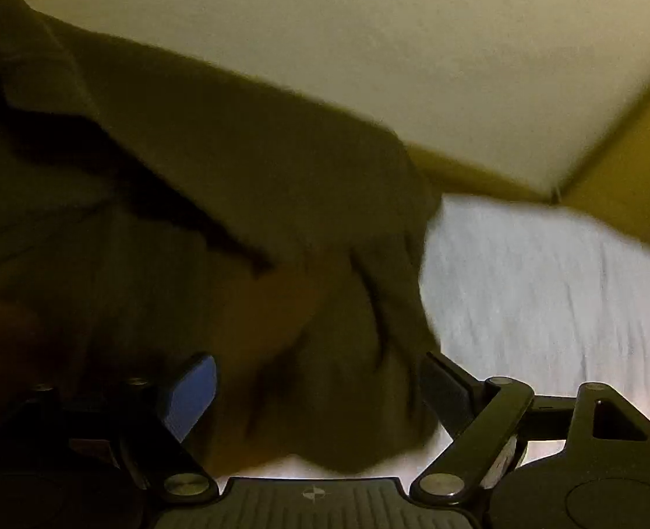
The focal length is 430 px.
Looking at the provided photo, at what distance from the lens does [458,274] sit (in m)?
0.374

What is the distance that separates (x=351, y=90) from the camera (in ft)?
3.877

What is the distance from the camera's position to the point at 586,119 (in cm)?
118.8

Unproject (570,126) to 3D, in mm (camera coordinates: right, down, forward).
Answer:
(822, -448, 1222)

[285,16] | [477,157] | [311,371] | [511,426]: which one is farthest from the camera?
[477,157]

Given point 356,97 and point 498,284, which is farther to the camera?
point 356,97

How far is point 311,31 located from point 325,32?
0.126ft

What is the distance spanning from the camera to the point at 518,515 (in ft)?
0.159

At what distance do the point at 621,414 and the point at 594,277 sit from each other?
1.490 ft

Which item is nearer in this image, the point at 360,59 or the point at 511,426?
the point at 511,426

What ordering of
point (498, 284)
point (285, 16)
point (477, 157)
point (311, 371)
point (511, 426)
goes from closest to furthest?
1. point (511, 426)
2. point (311, 371)
3. point (498, 284)
4. point (285, 16)
5. point (477, 157)

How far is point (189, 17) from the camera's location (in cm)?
96.2

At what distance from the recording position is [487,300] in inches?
14.53

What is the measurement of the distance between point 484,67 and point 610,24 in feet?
1.424

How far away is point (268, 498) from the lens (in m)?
0.056

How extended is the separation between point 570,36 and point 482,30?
0.279 metres

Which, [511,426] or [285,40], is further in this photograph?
[285,40]

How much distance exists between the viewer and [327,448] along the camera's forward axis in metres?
0.241

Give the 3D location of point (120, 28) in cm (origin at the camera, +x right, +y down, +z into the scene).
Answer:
(-56.0, -64.6, 96.6)

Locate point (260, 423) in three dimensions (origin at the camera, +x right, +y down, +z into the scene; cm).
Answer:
(-3.6, 9.1, 23.3)

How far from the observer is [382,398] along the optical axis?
0.262m

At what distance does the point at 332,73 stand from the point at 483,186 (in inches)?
27.79

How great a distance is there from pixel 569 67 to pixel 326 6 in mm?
734
